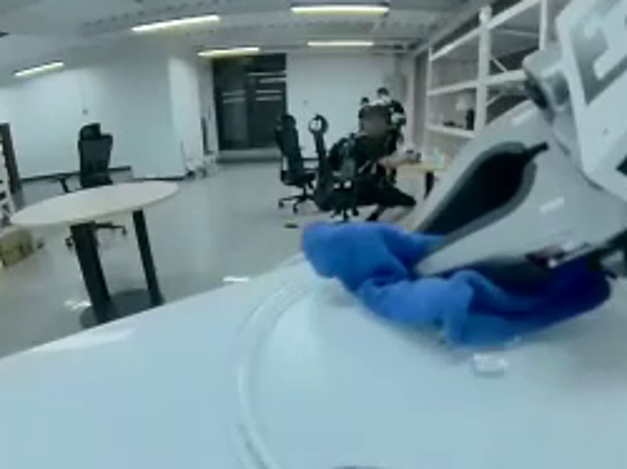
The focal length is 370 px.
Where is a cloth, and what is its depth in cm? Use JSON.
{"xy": [437, 297], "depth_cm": 19.0}
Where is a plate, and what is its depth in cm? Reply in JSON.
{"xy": [600, 430], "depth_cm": 14.5}
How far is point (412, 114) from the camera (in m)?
5.357
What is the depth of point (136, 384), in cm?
17.0
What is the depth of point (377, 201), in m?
3.198
